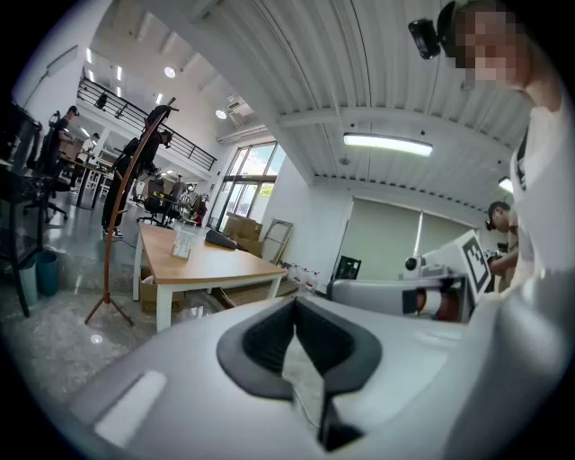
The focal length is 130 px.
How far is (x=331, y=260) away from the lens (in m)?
3.077

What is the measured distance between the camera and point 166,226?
2.417 metres

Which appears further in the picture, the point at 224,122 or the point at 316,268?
the point at 224,122

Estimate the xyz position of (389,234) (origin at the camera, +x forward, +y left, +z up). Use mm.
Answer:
(2764, -2294, -105)

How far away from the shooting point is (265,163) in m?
5.014

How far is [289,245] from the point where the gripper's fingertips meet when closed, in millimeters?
3490

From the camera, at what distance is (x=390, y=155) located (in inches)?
75.24

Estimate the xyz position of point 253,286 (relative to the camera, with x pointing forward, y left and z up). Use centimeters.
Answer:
(214.4, 62.5, -95.4)

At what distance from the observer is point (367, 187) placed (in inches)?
118.52

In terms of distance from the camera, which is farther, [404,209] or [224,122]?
[224,122]

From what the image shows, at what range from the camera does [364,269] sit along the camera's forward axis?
2846 millimetres

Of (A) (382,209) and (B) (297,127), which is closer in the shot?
(B) (297,127)

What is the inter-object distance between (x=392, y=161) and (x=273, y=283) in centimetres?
281.3

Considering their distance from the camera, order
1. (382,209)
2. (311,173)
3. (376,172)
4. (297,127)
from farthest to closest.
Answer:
(311,173) > (382,209) > (376,172) > (297,127)

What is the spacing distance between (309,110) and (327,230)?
2510 mm

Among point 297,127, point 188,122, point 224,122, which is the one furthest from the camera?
point 224,122

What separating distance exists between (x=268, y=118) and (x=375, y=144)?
5.328ft

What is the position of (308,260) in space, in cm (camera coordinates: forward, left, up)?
(328.6, -43.5, -75.5)

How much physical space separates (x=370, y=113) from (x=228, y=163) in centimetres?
644.5

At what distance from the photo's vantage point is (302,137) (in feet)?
7.452

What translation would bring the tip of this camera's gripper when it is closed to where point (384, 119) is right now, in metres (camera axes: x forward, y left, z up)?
(1.210, -1.258, 1.561)

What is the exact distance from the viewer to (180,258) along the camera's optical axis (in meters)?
0.609

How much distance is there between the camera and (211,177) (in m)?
6.040

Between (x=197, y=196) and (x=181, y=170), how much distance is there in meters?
1.466

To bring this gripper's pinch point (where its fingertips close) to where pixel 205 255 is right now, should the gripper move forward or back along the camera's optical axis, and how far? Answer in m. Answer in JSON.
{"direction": "forward", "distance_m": 0.722}

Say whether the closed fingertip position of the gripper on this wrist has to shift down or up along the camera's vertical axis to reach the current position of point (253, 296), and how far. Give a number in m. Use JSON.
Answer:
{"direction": "down", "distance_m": 0.919}

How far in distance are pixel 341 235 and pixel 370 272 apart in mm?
1091
